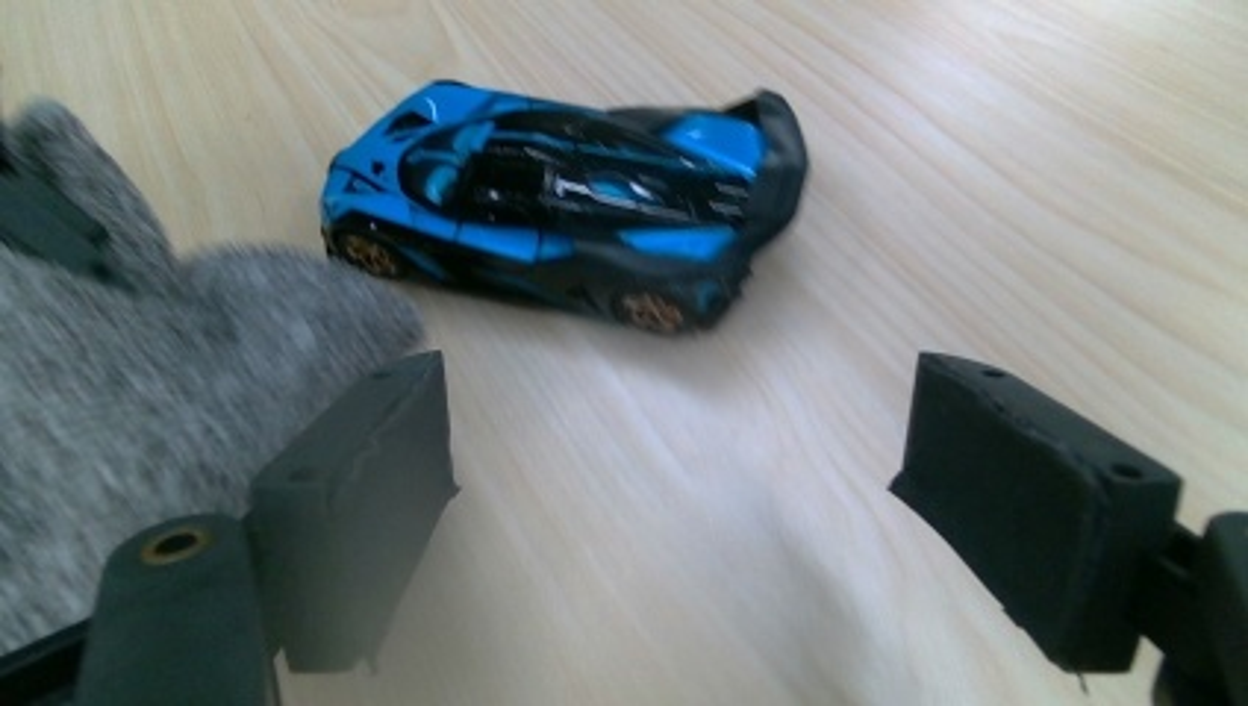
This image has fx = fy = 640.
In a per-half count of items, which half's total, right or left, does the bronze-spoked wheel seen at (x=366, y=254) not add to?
right
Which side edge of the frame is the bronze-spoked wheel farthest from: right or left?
right
